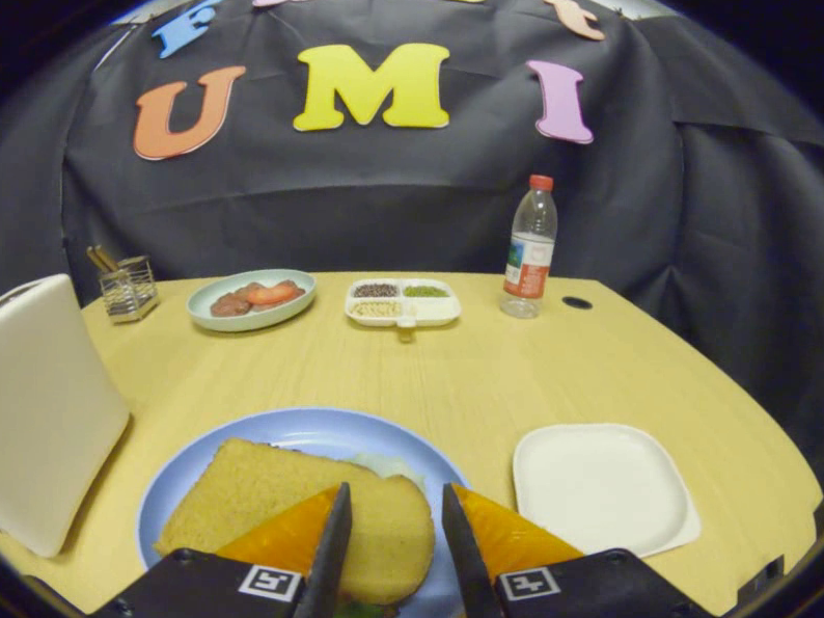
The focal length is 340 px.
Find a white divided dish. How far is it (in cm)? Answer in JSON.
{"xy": [403, 301], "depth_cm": 47.9}
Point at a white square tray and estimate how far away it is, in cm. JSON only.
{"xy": [602, 486], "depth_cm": 19.6}
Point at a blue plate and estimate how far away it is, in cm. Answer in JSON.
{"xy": [318, 430], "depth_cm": 23.5}
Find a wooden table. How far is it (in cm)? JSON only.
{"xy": [462, 379], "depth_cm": 33.1}
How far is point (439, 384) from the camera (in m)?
0.322
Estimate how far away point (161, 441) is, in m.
0.216
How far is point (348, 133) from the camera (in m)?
0.594
